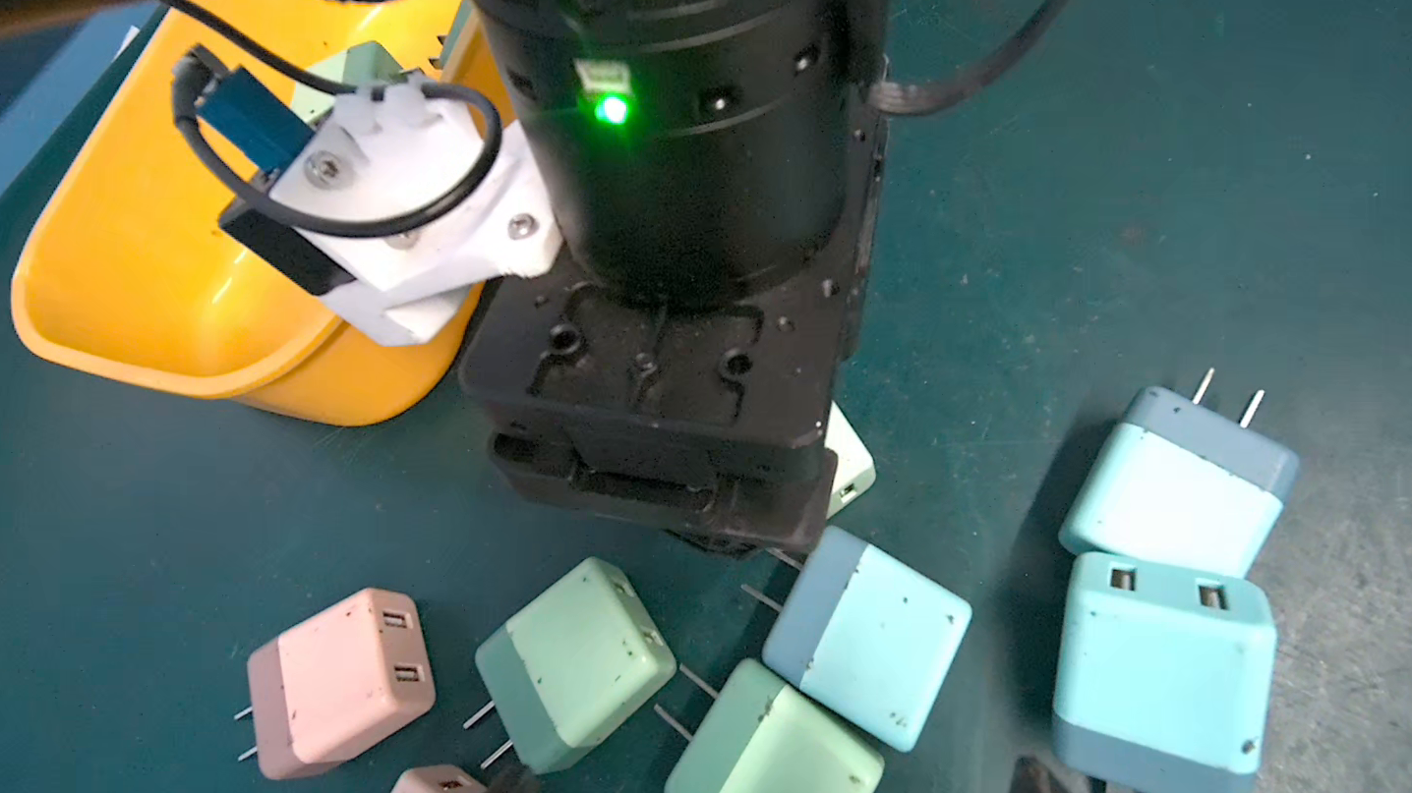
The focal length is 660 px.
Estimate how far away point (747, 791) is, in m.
0.17
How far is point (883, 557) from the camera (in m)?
0.18
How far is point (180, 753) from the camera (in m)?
0.23
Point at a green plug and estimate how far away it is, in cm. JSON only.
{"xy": [576, 662], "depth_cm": 18.3}
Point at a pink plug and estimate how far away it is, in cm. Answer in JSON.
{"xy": [341, 682], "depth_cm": 19.7}
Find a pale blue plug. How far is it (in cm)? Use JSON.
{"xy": [872, 642], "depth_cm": 16.9}
